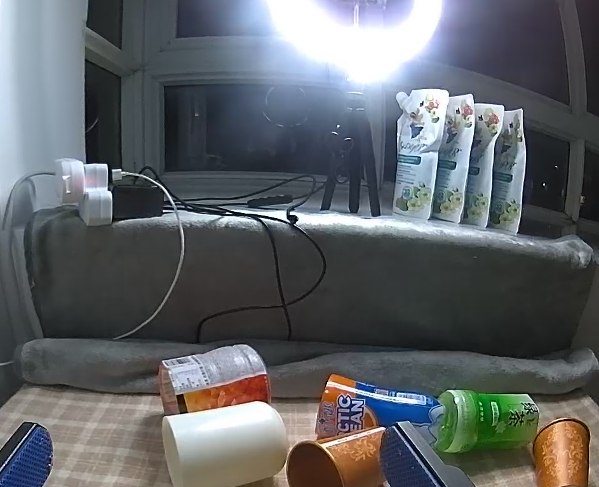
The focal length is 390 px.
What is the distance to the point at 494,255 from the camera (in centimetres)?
46.9

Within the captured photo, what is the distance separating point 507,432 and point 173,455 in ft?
1.080

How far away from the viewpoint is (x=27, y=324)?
1.389ft

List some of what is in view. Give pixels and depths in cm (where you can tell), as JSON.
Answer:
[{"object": "orange paper cup", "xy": [336, 477]}, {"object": "white cup", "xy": [223, 449], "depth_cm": 26.3}, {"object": "orange-labelled bottle", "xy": [216, 379], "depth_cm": 33.2}]

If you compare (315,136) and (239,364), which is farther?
(315,136)

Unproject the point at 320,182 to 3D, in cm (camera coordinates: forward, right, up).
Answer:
(120.9, 6.8, 18.8)

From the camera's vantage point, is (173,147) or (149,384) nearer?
(149,384)

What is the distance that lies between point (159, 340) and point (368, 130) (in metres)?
0.392

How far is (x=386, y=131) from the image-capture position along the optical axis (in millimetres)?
1191

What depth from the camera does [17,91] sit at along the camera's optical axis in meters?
0.426

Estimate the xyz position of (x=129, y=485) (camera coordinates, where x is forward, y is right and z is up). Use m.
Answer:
(0.264, -0.139, -0.205)

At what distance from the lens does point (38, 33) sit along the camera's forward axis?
45.7 centimetres

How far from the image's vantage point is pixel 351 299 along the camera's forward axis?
18.13 inches

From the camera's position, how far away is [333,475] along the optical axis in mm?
287

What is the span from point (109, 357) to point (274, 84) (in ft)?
3.214

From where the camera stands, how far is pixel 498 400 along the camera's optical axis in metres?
0.349

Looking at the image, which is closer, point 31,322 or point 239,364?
point 239,364

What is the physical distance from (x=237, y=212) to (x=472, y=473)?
387 mm
